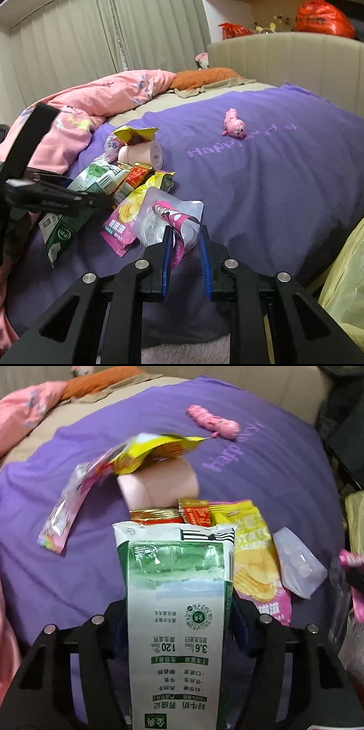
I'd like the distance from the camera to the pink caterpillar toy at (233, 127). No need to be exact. The pink caterpillar toy at (233, 127) sits about 12 in away.
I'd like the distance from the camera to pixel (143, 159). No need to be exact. Pixel (143, 159) sits about 11 in away.
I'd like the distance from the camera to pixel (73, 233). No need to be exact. Pixel (73, 233) sits about 7 in away.
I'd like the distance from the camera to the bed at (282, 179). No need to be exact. The bed at (282, 179) sits about 8 in away.
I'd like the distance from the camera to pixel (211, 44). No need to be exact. Pixel (211, 44) sits about 45 in away.
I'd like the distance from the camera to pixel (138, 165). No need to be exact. Pixel (138, 165) sits about 11 in away.
